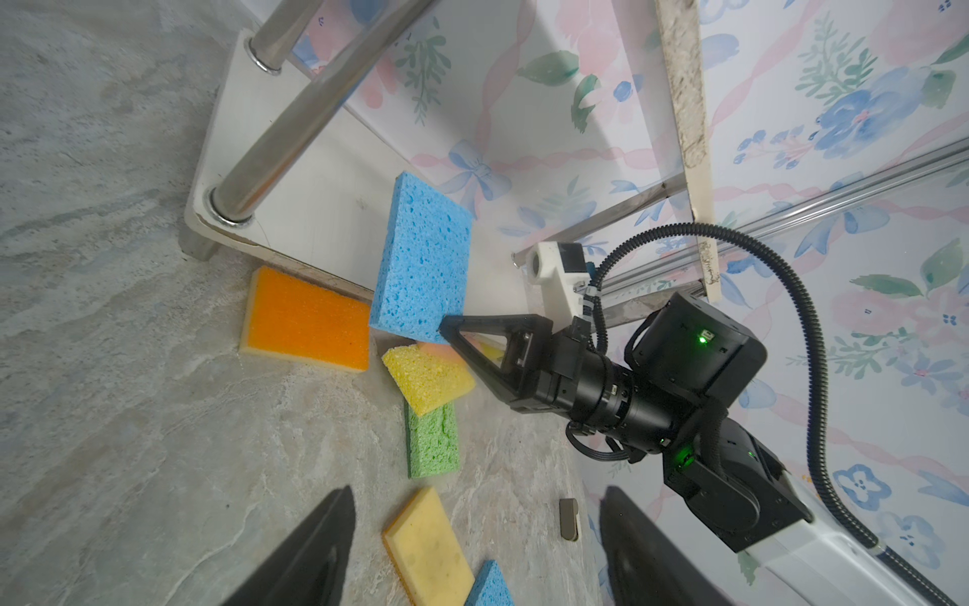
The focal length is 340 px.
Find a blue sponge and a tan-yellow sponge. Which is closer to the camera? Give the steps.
Blue sponge: pixel (422, 281), depth ≈ 26.3 cm
Tan-yellow sponge: pixel (432, 377), depth ≈ 39.8 cm
Comparison: 26.3 < 39.8
Closer: blue sponge
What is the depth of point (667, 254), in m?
0.866
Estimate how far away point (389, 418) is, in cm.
38.2
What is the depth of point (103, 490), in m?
0.198
